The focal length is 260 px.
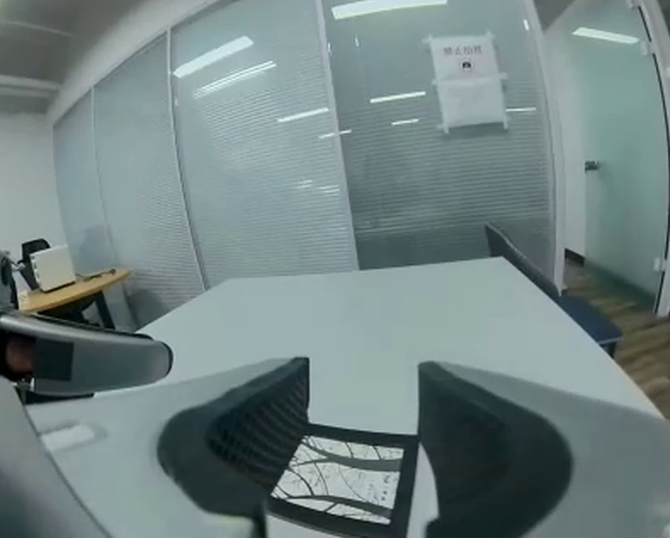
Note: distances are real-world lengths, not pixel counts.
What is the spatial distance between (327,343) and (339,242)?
3.215 ft

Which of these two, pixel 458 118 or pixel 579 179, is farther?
pixel 579 179

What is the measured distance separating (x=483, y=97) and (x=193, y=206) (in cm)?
190.2

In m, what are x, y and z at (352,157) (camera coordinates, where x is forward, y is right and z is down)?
(1.272, 0.090, -0.588)

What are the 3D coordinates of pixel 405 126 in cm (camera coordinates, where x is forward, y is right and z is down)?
(115.5, 35.6, -72.1)

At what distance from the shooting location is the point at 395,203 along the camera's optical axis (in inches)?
50.84

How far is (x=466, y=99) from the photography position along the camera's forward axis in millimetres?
1029

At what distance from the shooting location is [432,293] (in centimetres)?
60.4

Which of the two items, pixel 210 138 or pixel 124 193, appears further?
pixel 124 193

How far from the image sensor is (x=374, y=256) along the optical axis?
1.406 metres

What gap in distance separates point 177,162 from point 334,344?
5.763ft

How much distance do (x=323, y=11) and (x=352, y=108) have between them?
25.33 inches

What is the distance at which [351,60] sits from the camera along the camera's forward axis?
1.105 metres

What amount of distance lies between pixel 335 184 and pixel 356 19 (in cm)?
95.2

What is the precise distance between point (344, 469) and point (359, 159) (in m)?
1.296

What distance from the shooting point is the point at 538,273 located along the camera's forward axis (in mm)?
641

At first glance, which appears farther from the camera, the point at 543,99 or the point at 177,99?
the point at 177,99

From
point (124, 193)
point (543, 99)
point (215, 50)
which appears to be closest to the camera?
point (543, 99)

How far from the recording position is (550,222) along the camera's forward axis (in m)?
1.112

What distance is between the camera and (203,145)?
1478mm

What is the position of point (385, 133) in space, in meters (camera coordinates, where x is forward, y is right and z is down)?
(1.192, 0.254, -0.694)

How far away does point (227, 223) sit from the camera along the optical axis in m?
1.595

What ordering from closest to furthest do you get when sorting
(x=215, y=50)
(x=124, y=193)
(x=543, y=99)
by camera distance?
(x=543, y=99) < (x=215, y=50) < (x=124, y=193)
